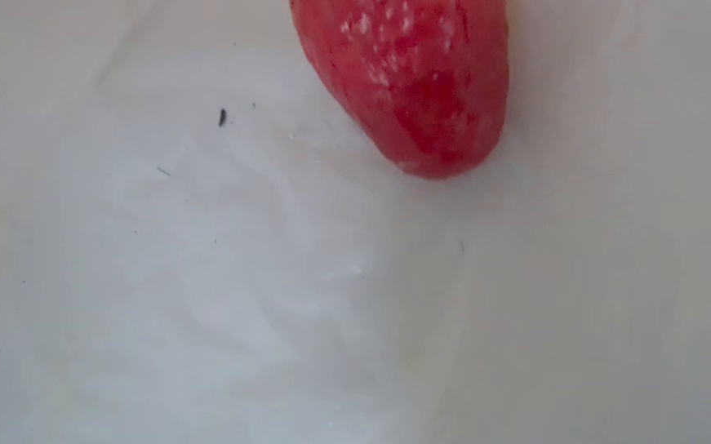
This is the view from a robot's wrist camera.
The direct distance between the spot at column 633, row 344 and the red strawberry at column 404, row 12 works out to 9.2 centimeters.
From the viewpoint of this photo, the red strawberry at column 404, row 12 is 12.9 centimeters away.
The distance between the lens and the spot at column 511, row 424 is 13.7 centimeters.
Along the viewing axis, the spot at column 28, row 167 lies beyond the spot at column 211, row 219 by 4.8 centimeters.
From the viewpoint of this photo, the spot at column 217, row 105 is 19.7 centimeters away.
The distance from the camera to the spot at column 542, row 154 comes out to 14.5 centimeters.
